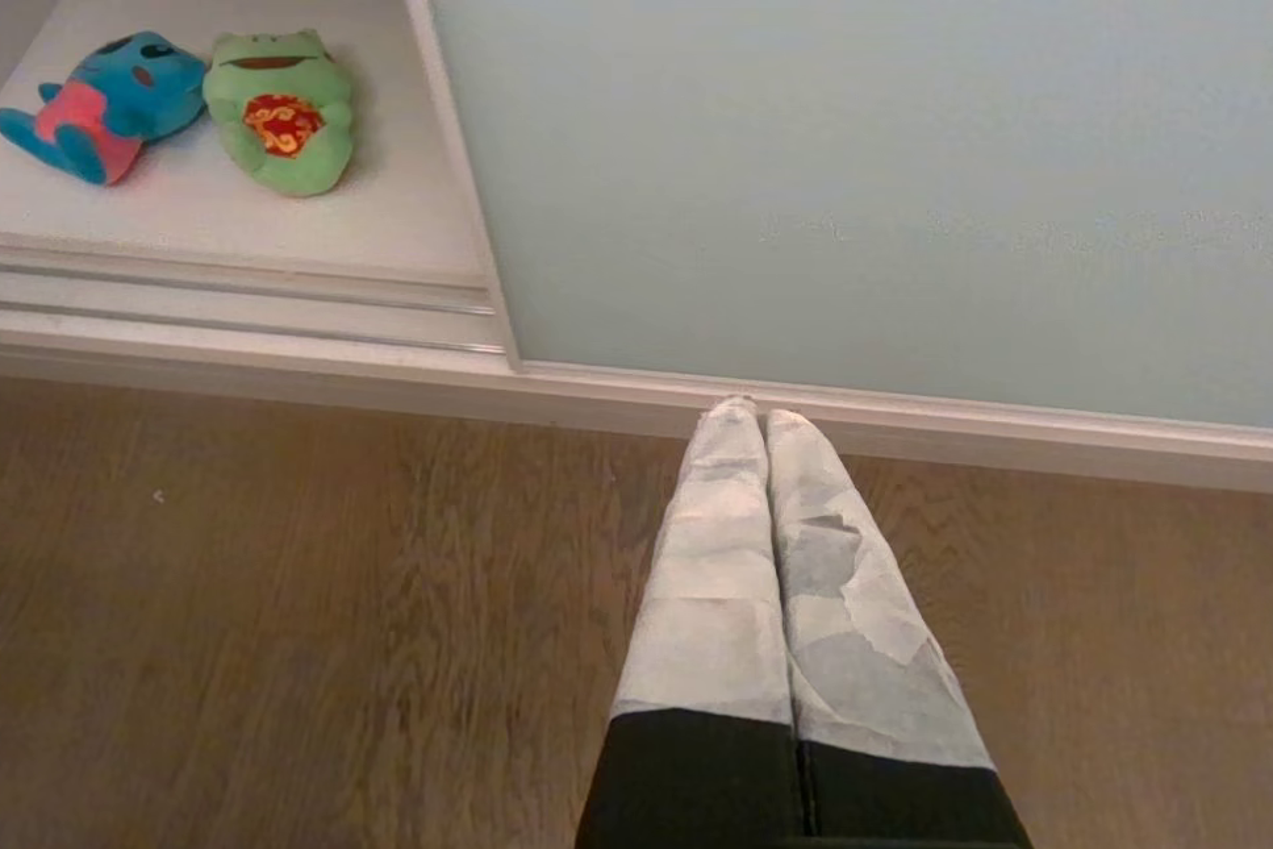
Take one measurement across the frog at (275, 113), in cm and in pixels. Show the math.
True span ≈ 12.4 cm
Edge pixels: (210, 116), (351, 111)
Apparent span = √((351 - 210)² + (116 - 111)²) = 141 px
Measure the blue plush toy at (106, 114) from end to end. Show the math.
True span ≈ 16.8 cm
Edge pixels: (37, 157), (198, 59)
Apparent span = √((198 - 37)² + (157 - 59)²) = 188 px
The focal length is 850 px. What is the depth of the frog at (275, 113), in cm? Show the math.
Distance = focal length × true span / apparent span = 850 × 12.4 / 141 = 74.8 cm
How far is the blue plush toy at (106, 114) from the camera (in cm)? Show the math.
Distance = focal length × true span / apparent span = 850 × 16.8 / 188 = 76.0 cm
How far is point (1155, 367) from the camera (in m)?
0.675
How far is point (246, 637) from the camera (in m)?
0.689
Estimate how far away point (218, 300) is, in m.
0.748
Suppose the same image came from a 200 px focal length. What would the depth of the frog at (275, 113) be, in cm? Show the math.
Distance = focal length × true span / apparent span = 200 × 12.4 / 141 = 17.6 cm
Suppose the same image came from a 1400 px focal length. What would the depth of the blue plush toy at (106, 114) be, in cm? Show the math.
Distance = focal length × true span / apparent span = 1400 × 16.8 / 188 = 125.1 cm
